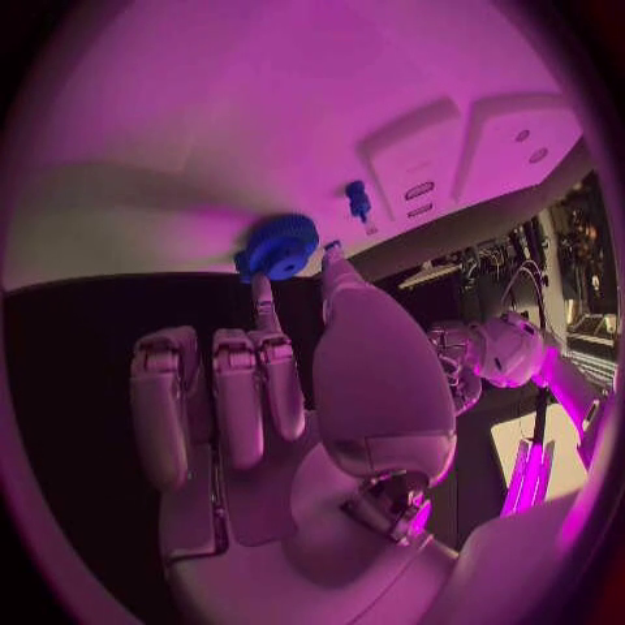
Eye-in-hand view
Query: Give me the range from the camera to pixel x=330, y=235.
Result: about 17.0cm
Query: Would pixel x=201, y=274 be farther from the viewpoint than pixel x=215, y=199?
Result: yes
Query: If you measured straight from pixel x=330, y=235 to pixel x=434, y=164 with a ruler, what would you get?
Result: about 10.8cm
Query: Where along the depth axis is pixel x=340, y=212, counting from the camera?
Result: about 13.4cm
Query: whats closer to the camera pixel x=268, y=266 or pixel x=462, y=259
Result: pixel x=268, y=266
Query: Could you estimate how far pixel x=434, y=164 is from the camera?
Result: about 7.9cm
